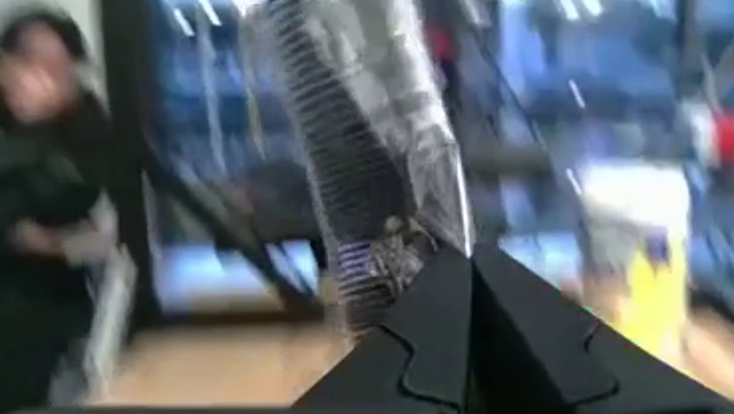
(1) The surface at (24, 271) and the surface at (180, 36): how much farther off is the second one?
Solution: about 2.56 meters
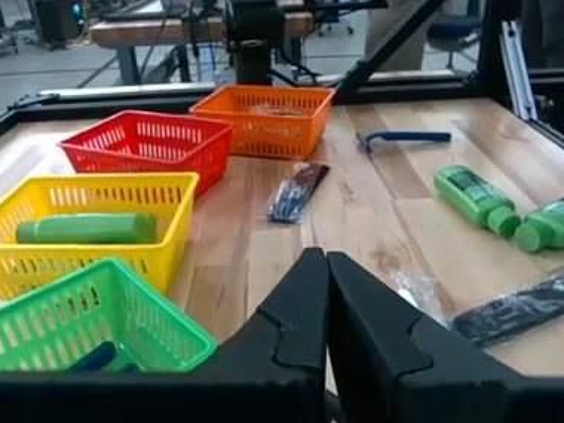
(2) The surface at (180, 322) and the surface at (548, 266): how much farther off is the second one?
Solution: about 0.14 meters
